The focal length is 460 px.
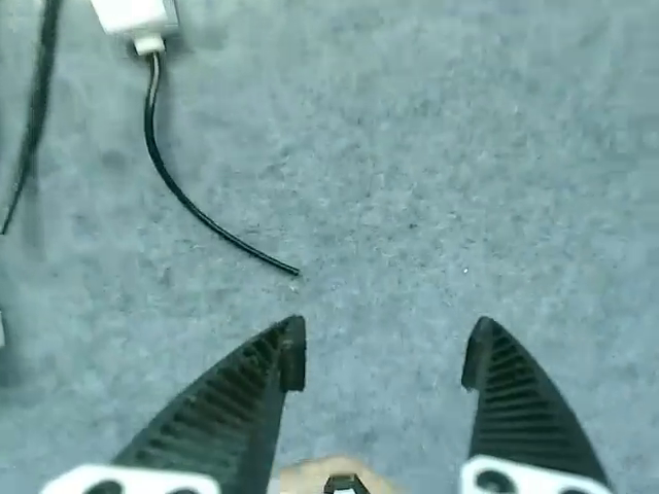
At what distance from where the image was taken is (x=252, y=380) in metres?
0.101

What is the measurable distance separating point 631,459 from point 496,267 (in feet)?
0.415

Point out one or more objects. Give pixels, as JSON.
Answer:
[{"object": "black cord", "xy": [207, 220]}]

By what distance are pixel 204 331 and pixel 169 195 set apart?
6.7 cm

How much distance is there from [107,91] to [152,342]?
0.117m

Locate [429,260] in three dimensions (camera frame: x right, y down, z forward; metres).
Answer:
(0.043, 0.006, 0.222)

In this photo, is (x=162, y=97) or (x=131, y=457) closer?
(x=131, y=457)

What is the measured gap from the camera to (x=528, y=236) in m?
0.223

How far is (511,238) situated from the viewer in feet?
0.729

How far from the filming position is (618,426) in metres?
0.237

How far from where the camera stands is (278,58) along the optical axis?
21.0cm

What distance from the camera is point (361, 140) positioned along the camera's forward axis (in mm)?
215

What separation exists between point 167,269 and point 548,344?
18.8cm

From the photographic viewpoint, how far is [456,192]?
0.717 ft

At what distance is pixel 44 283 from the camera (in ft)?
0.715

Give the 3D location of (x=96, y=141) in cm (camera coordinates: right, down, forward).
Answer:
(-11.1, -4.8, 21.1)

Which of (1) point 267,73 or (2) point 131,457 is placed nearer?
(2) point 131,457

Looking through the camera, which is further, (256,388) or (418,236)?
(418,236)
